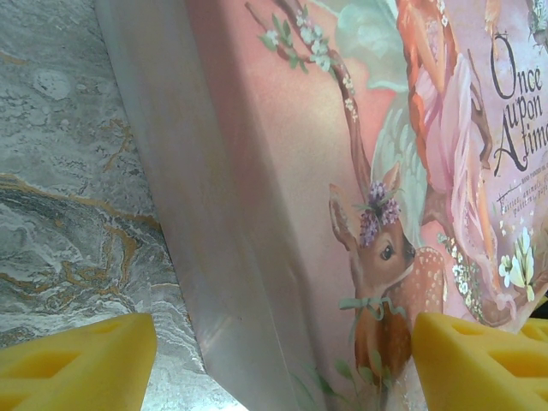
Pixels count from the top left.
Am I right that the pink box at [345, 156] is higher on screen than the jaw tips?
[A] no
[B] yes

[B]

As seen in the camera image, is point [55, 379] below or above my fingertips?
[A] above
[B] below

[B]

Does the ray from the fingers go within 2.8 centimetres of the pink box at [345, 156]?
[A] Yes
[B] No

[B]

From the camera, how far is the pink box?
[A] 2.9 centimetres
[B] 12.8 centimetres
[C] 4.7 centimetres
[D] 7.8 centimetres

[D]

